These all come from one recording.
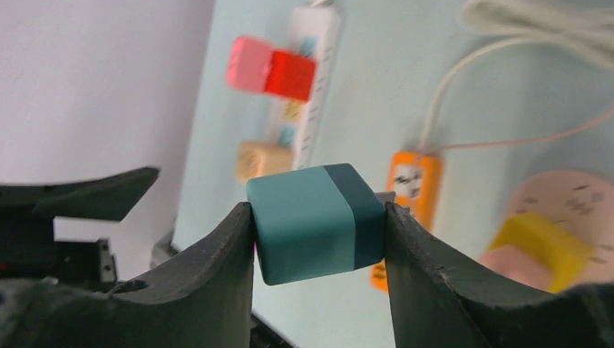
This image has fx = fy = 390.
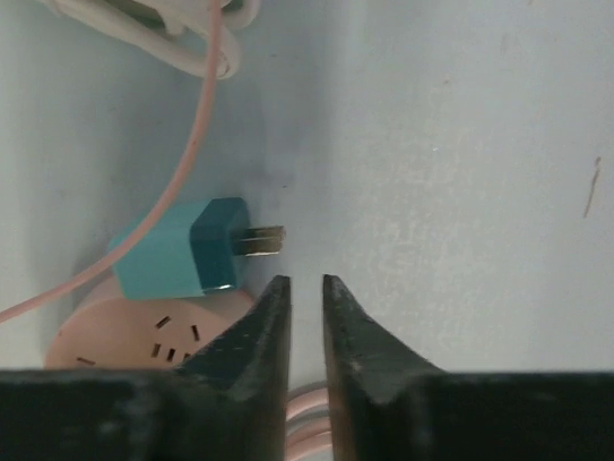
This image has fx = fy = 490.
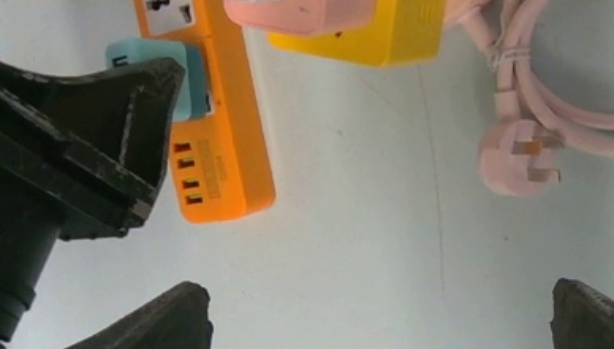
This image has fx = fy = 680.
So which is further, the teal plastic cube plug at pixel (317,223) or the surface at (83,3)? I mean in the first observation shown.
the surface at (83,3)

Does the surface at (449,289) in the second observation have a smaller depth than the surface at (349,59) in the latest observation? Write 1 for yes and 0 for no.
1

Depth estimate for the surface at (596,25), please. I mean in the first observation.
about 11.9 inches

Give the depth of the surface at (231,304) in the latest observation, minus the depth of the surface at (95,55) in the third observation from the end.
-10.5 inches

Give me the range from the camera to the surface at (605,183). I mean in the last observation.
about 12.6 inches

